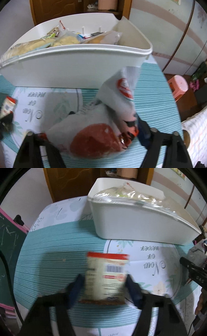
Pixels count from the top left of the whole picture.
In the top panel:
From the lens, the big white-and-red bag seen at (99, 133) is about 6.0 centimetres away.
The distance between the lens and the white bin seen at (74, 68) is 10.1 centimetres.
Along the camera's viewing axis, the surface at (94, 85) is 13.7 centimetres out.
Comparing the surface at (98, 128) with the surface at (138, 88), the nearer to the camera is the surface at (98, 128).
